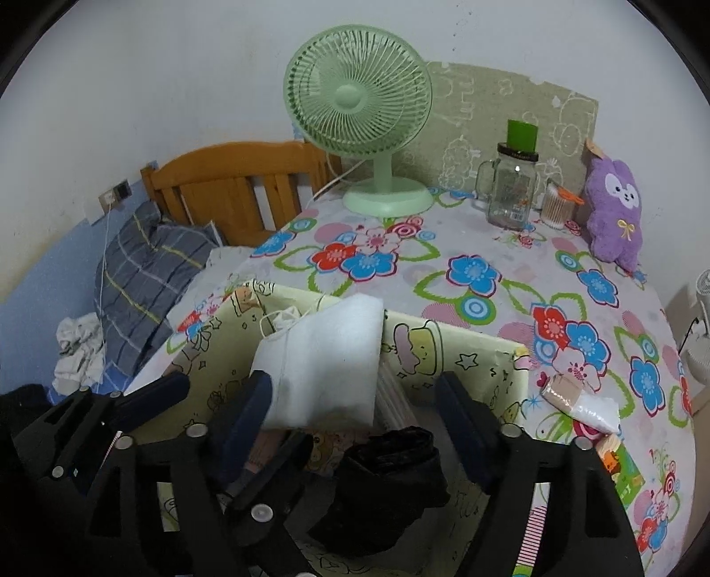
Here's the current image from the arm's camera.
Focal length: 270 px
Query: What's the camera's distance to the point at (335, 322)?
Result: 5.6 in.
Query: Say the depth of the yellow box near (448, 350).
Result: 5.9 in.
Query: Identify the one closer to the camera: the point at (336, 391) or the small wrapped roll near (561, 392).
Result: The point at (336, 391).
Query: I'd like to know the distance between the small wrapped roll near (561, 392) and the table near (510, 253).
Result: 9.4 in.
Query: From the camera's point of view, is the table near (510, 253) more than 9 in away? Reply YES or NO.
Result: YES.
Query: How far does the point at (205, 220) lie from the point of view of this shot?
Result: 35.4 in.
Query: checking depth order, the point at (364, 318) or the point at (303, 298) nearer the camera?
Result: The point at (364, 318).
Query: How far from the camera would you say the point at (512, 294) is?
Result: 11.6 in.
